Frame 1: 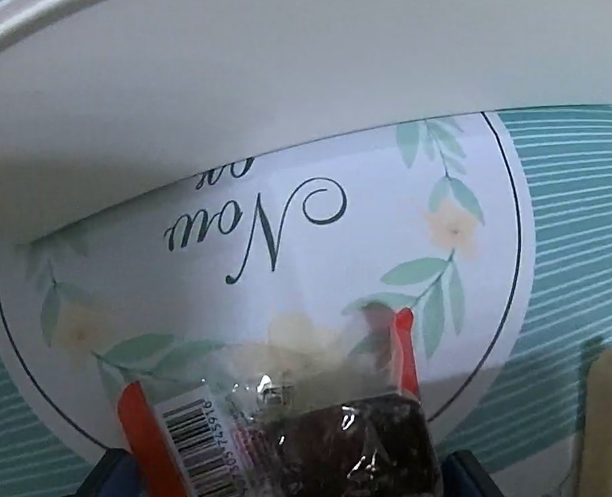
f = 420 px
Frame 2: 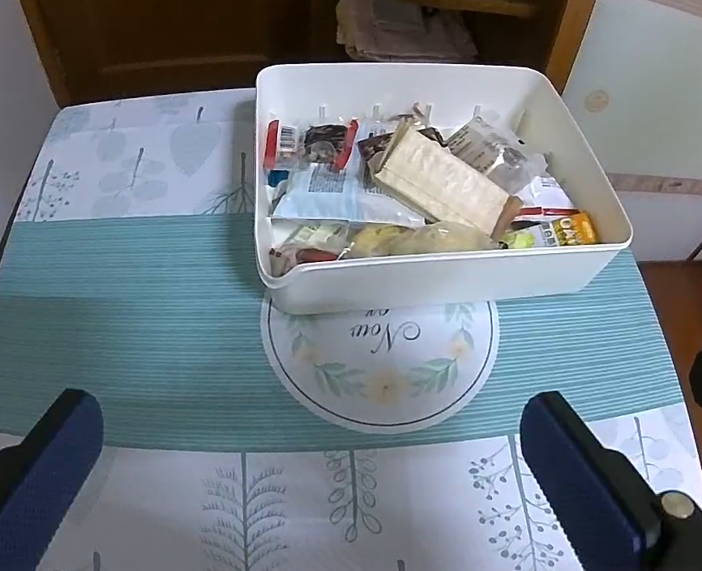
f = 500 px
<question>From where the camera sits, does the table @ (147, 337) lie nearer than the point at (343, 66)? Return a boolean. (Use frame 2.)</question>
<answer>true</answer>
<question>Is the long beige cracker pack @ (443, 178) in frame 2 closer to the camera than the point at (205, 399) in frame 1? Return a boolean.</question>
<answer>false</answer>
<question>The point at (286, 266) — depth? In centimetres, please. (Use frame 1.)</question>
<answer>11 centimetres</answer>
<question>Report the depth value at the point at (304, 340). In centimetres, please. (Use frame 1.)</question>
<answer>10 centimetres</answer>
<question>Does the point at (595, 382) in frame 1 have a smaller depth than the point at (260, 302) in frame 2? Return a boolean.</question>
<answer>true</answer>
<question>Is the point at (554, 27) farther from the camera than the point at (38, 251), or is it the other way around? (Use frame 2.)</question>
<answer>the point at (554, 27)</answer>
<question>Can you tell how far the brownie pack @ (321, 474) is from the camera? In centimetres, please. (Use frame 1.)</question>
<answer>8 centimetres</answer>
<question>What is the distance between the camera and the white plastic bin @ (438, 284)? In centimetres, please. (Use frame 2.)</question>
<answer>38 centimetres</answer>
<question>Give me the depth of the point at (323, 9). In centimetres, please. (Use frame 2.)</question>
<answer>120 centimetres</answer>
